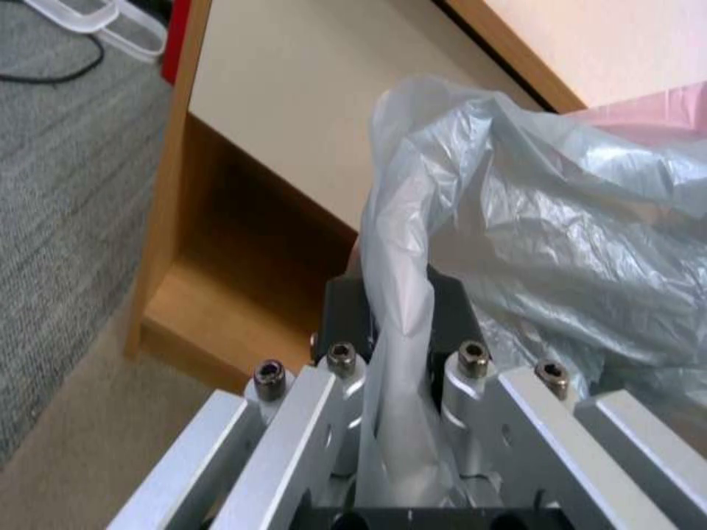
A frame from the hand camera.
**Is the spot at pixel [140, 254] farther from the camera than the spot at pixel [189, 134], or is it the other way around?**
The spot at pixel [140, 254]

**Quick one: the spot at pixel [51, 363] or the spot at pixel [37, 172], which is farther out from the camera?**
The spot at pixel [37, 172]

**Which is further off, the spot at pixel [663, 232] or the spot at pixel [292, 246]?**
The spot at pixel [292, 246]

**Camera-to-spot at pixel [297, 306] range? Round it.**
53 centimetres

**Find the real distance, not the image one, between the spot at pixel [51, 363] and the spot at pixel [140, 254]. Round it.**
16 centimetres

